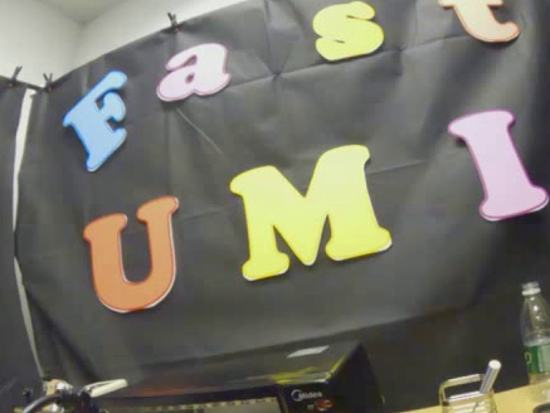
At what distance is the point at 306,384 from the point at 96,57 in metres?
1.615

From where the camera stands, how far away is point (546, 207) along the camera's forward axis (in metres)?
0.764

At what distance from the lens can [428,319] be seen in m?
0.789

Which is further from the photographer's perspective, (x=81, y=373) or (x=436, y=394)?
(x=81, y=373)

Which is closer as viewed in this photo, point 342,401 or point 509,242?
point 342,401

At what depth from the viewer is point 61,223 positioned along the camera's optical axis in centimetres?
122.0

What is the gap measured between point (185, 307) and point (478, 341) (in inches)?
28.36

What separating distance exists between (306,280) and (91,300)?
0.671 meters

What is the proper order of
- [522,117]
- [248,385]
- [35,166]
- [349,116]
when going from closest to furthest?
[248,385], [522,117], [349,116], [35,166]

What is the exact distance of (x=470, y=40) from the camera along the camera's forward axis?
975mm

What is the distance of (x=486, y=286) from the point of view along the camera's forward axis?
2.517 feet

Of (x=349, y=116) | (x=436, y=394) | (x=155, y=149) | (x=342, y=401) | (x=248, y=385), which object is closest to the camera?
(x=342, y=401)

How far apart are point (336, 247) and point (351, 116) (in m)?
0.398

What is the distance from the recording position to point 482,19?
0.989 m

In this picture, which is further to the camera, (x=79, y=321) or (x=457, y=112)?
(x=79, y=321)

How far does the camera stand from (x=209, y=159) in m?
1.110

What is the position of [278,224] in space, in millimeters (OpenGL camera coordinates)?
(9, -49, -981)

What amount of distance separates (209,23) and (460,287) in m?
1.258

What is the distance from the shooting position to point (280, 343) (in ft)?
2.922

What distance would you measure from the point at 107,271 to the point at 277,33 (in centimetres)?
95.0

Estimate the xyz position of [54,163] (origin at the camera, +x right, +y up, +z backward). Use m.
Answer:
(-0.801, 0.214, -1.306)

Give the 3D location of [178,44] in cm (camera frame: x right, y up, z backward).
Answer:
(-36.7, 65.5, -130.8)

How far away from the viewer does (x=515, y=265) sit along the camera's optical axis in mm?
755
